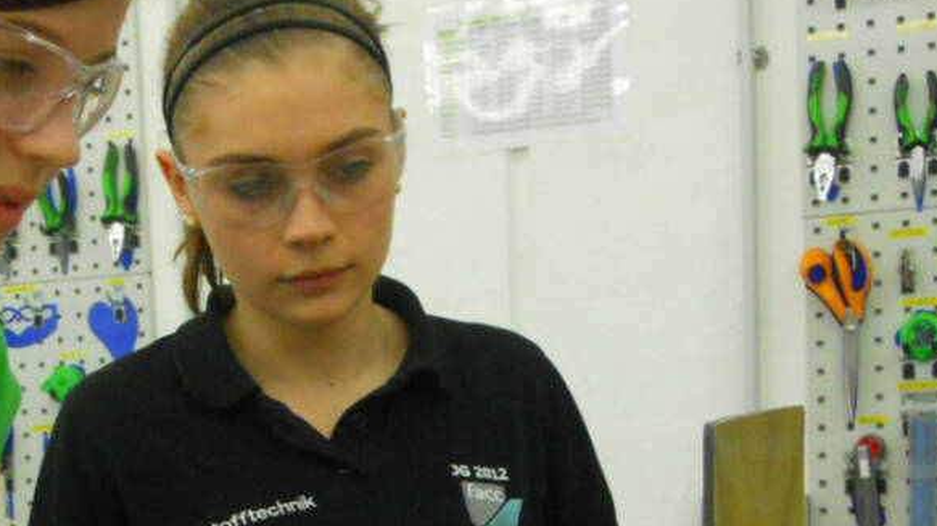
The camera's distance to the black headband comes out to 1.3 m.
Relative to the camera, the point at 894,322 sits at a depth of 2.1 m.
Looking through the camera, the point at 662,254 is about 2.2 m away.
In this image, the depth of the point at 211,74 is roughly 1.3 m.
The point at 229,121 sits 1.3 m from the camera.
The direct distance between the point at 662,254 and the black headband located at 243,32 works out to 1.0 m.
